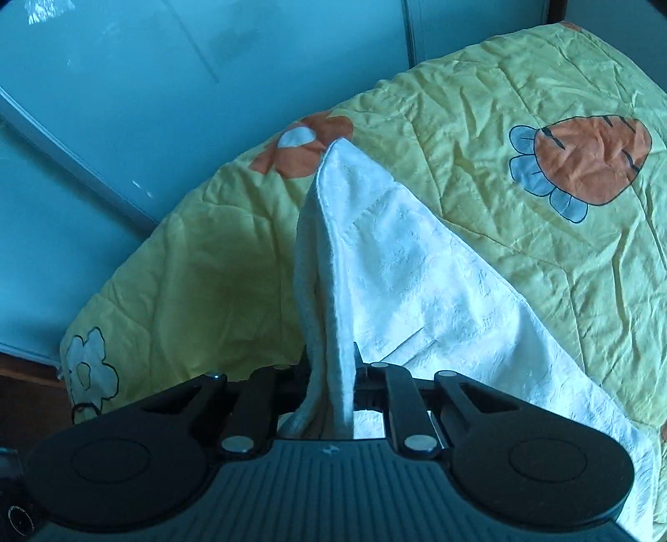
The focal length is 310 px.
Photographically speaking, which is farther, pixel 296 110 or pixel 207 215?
pixel 296 110

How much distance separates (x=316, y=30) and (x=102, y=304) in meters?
0.59

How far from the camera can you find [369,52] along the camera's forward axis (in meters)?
0.57

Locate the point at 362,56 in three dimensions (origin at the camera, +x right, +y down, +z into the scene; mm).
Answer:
(71, -506, 570)

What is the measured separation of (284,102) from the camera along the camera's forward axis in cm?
58.1

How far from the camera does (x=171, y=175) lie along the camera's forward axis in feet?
1.85

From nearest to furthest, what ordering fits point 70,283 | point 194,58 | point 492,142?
1. point 492,142
2. point 194,58
3. point 70,283

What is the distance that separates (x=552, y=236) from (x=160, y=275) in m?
0.30

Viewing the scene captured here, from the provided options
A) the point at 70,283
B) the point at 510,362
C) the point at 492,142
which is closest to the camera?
the point at 510,362

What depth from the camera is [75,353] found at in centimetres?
22.7

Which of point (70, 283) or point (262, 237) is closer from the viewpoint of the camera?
point (262, 237)

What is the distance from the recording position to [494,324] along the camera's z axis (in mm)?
154

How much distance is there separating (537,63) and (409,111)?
193 millimetres

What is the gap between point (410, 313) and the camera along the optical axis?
0.16 metres

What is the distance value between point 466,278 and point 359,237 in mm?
65

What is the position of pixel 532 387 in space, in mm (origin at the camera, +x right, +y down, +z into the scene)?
(110, 58, 137)

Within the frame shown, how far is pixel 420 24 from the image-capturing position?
546 millimetres

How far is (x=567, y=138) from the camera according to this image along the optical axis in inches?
7.64

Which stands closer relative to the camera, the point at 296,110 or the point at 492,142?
the point at 492,142

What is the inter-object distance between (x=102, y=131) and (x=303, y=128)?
1.410ft

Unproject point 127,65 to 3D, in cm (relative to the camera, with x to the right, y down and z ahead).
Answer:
(-33.0, -34.9, 33.3)

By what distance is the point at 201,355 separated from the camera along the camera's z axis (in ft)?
0.65

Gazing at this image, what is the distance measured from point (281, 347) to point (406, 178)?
0.14 meters
